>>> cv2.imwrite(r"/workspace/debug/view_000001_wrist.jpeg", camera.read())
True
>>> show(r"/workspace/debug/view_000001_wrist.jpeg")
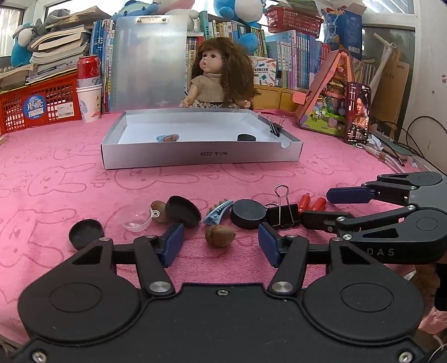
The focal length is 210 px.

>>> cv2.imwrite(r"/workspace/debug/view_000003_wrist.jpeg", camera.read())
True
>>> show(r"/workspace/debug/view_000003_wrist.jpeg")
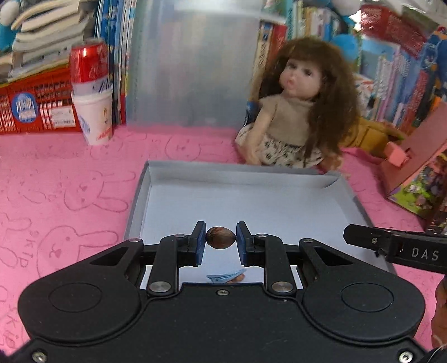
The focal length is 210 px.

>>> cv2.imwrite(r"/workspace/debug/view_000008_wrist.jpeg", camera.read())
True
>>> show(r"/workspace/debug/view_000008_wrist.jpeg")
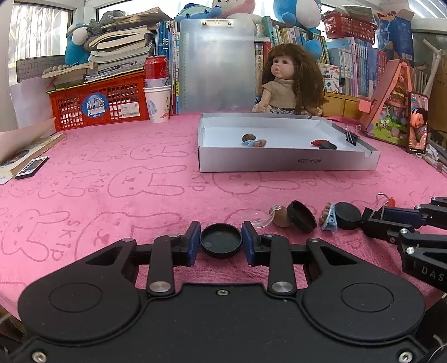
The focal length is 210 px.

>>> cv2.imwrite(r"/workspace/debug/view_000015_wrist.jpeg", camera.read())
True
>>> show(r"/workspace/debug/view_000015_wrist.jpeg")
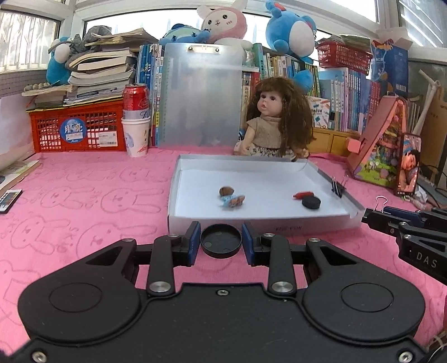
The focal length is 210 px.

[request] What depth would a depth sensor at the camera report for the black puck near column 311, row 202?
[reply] Approximately 334 millimeters.
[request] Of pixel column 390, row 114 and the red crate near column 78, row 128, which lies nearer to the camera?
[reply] Pixel column 390, row 114, I think.
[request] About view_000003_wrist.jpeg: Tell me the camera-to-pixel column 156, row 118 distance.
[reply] Depth: 375 millimeters.
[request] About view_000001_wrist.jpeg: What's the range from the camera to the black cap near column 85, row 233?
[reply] It's 149 millimeters away.
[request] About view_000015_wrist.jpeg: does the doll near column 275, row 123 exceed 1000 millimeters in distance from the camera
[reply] No
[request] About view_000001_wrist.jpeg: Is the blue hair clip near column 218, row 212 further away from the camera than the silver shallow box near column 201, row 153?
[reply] No
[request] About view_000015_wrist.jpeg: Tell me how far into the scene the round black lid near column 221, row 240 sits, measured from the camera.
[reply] I'd say 155 millimeters.
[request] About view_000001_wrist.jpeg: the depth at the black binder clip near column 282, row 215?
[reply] That's 192 millimeters.
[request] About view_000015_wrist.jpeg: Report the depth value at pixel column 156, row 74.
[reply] Maybe 506 millimeters.
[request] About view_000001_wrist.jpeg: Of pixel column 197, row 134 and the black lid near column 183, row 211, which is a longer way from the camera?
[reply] Farther: pixel column 197, row 134
